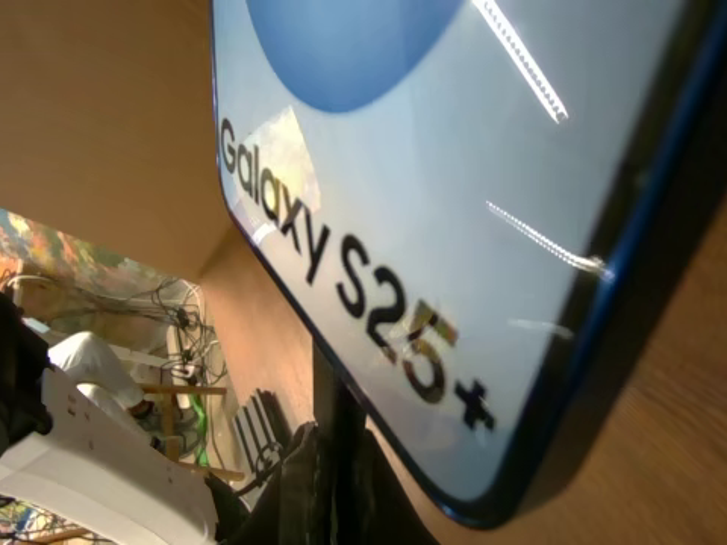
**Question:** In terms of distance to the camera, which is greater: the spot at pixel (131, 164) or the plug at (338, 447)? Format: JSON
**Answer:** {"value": "spot at pixel (131, 164)"}

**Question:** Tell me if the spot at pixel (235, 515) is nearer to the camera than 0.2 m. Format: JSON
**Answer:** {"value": false}

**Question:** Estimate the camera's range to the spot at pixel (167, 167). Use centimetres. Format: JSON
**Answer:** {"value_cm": 74.8}

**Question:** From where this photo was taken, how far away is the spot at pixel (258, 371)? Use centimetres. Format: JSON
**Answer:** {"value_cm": 67.5}

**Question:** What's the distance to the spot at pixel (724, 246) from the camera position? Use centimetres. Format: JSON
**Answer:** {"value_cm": 35.5}

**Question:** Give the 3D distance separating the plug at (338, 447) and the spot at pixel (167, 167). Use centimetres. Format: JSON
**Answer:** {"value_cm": 75.6}

